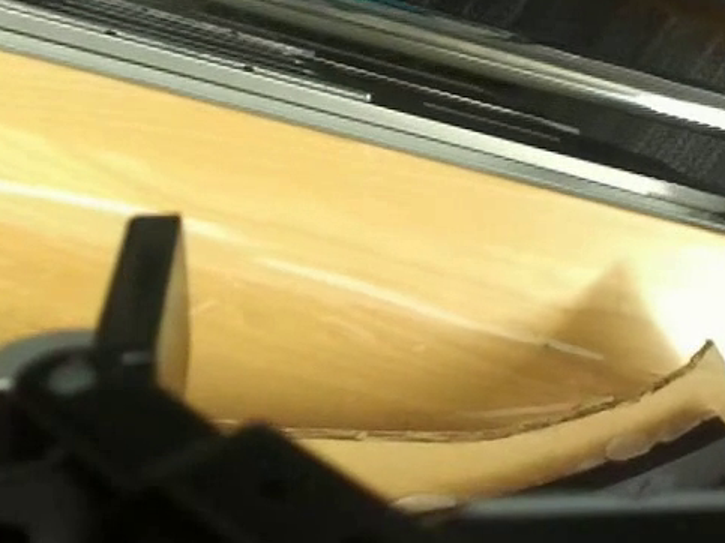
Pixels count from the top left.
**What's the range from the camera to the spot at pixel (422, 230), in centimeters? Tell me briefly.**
In camera coordinates, the spot at pixel (422, 230) has a depth of 50.5 cm.

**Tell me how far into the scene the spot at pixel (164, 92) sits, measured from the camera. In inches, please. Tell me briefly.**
The z-distance from the camera to the spot at pixel (164, 92) is 19.0 in.

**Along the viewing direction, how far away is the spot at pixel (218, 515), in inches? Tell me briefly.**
The spot at pixel (218, 515) has a depth from the camera of 3.5 in.

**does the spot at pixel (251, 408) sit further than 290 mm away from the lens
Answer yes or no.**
Yes

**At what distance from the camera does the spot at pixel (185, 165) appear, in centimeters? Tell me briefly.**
In this image, the depth of the spot at pixel (185, 165) is roughly 48.8 cm.

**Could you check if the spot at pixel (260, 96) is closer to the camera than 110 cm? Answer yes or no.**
Yes

